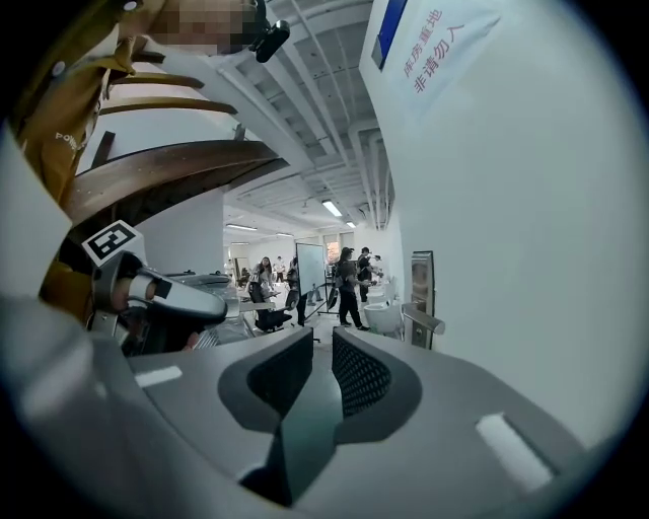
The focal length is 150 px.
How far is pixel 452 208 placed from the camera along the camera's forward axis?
8.60 inches

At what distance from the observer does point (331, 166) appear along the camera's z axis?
6.058ft

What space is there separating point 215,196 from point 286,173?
128.8 centimetres

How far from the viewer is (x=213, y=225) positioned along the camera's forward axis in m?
2.08

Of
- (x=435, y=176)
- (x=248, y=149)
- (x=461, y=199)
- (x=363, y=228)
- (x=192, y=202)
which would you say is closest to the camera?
(x=461, y=199)

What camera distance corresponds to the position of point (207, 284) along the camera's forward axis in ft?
2.52

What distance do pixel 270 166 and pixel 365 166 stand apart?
1262mm

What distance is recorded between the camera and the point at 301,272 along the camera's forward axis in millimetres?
2569

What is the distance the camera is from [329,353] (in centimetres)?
172.3

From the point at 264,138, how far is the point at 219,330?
5.474 feet

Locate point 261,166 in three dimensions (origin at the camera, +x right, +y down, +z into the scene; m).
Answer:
(-0.880, -1.222, 1.839)

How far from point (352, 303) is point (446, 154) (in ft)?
9.01

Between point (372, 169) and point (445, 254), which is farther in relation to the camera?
point (372, 169)

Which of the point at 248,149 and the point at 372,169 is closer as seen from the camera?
the point at 248,149

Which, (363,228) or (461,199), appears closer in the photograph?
(461,199)

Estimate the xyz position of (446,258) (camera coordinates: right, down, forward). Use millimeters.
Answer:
(232, 6, 248)

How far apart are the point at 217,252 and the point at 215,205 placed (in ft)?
2.58

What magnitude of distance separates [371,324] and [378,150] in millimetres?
2757

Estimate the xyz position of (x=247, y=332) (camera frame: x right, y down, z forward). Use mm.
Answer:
(-589, 590, 1022)

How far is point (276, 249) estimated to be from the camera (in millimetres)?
4049

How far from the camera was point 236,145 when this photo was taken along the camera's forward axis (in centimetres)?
97.3

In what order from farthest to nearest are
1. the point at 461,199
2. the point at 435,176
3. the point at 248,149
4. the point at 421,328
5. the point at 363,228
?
the point at 363,228 → the point at 248,149 → the point at 421,328 → the point at 435,176 → the point at 461,199

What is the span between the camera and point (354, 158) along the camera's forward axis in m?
1.73
